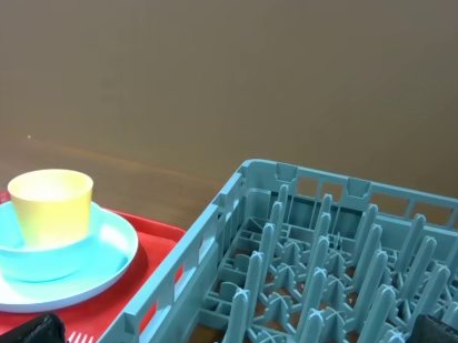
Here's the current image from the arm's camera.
the cup left-right relation to gripper	Left
jaw tips to the cup forward along the gripper's axis	0.263 m
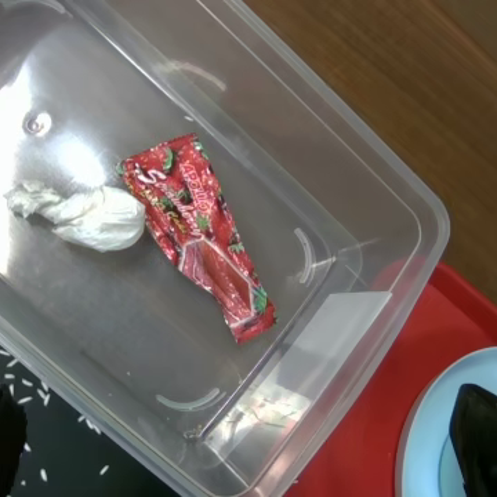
the white tissue left-right relation to gripper	Left
jaw tips to the white tissue forward along the gripper's axis	0.156 m
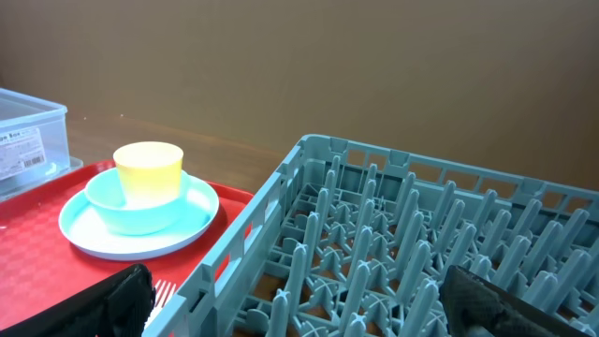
the cup at pixel (148,160) left-right relation to gripper	Left
jaw tips to the cup at pixel (148,160) forward along the gripper's axis	0.266 m
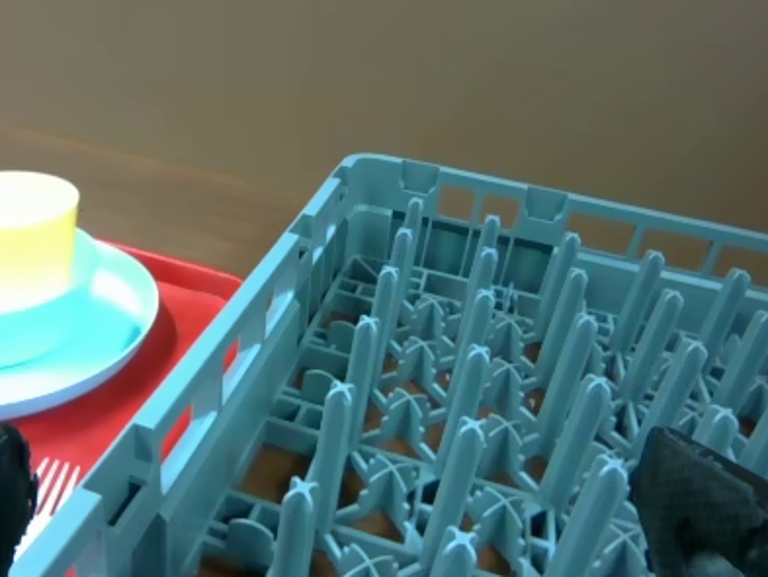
the cup at pixel (6,212) left-right relation to gripper	Left
jaw tips to the cup at pixel (6,212) forward along the gripper's axis	0.261 m
